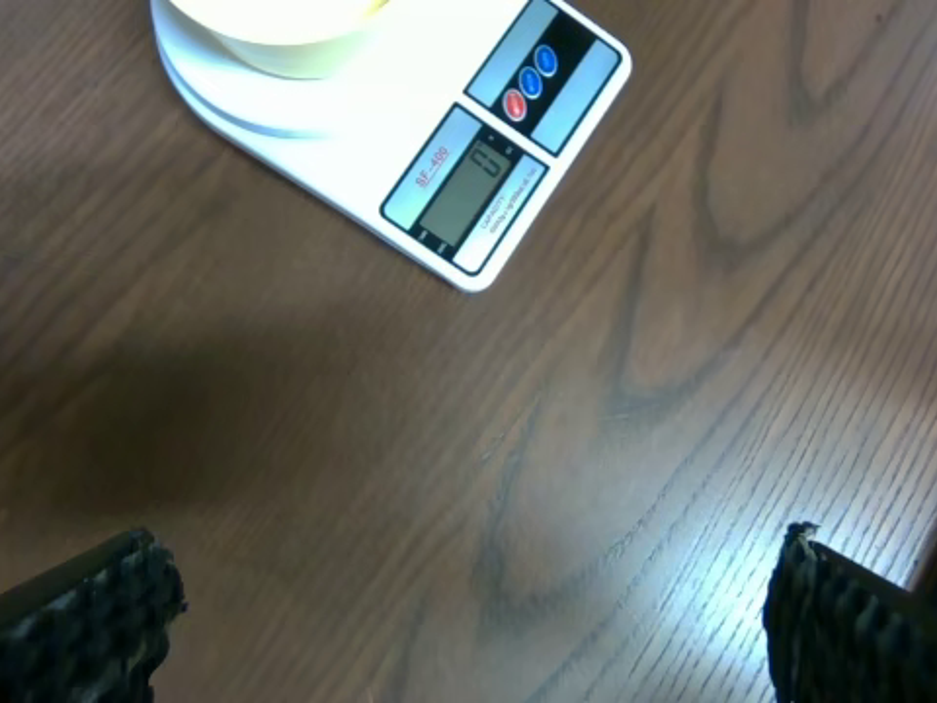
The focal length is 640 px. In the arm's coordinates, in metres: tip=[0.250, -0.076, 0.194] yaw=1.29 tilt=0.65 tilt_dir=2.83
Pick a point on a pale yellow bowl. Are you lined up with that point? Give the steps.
Pale yellow bowl: pixel (297, 38)
Going straight down, the gripper lands at: (464, 511)
Error right in the image ≈ -0.067 m
Error up in the image ≈ 0.177 m
Image right, in the arm's axes = (cos(yaw), sin(yaw)) = (cos(1.29), sin(1.29)) = (0.277, 0.961)
Image up, in the arm's axes = (-sin(yaw), cos(yaw)) = (-0.961, 0.277)
Move = error right * image right + error up * image up = -0.067 * (0.277, 0.961) + 0.177 * (-0.961, 0.277) = (-0.189, -0.015) m
Target = tip + move = (0.250, -0.076) + (-0.189, -0.015) = (0.061, -0.091) m
Distance to move = sqrt((-0.189)^2 + (-0.015)^2) = 0.190 m
Lined up (within 0.02 m)? 0.190 >= 0.02, so no
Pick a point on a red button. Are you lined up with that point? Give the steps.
Red button: pixel (514, 98)
Going straight down, the gripper lands at: (464, 511)
Error right in the image ≈ 0.021 m
Error up in the image ≈ 0.197 m
Image right, in the arm's axes = (cos(yaw), sin(yaw)) = (cos(1.29), sin(1.29)) = (0.277, 0.961)
Image up, in the arm's axes = (-sin(yaw), cos(yaw)) = (-0.961, 0.277)
Move = error right * image right + error up * image up = 0.021 * (0.277, 0.961) + 0.197 * (-0.961, 0.277) = (-0.184, 0.075) m
Target = tip + move = (0.250, -0.076) + (-0.184, 0.075) = (0.066, -0.001) m
Distance to move = sqrt((-0.184)^2 + 0.075^2) = 0.199 m
Lined up (within 0.02 m)? 0.199 >= 0.02, so no
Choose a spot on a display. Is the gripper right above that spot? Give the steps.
Display: pixel (479, 174)
Going straight down, the gripper lands at: (464, 511)
Error right in the image ≈ 0.005 m
Error up in the image ≈ 0.156 m
Image right, in the arm's axes = (cos(yaw), sin(yaw)) = (cos(1.29), sin(1.29)) = (0.277, 0.961)
Image up, in the arm's axes = (-sin(yaw), cos(yaw)) = (-0.961, 0.277)
Move = error right * image right + error up * image up = 0.005 * (0.277, 0.961) + 0.156 * (-0.961, 0.277) = (-0.149, 0.048) m
Target = tip + move = (0.250, -0.076) + (-0.149, 0.048) = (0.101, -0.028) m
Distance to move = sqrt((-0.149)^2 + 0.048^2) = 0.157 m
Lined up (within 0.02 m)? 0.157 >= 0.02, so no
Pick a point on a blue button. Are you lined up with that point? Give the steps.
Blue button: pixel (543, 55)
Going straight down, the gripper lands at: (464, 511)
Error right in the image ≈ 0.036 m
Error up in the image ≈ 0.221 m
Image right, in the arm's axes = (cos(yaw), sin(yaw)) = (cos(1.29), sin(1.29)) = (0.277, 0.961)
Image up, in the arm's axes = (-sin(yaw), cos(yaw)) = (-0.961, 0.277)
Move = error right * image right + error up * image up = 0.036 * (0.277, 0.961) + 0.221 * (-0.961, 0.277) = (-0.202, 0.096) m
Target = tip + move = (0.250, -0.076) + (-0.202, 0.096) = (0.048, 0.020) m
Distance to move = sqrt((-0.202)^2 + 0.096^2) = 0.224 m
Lined up (within 0.02 m)? 0.224 >= 0.02, so no
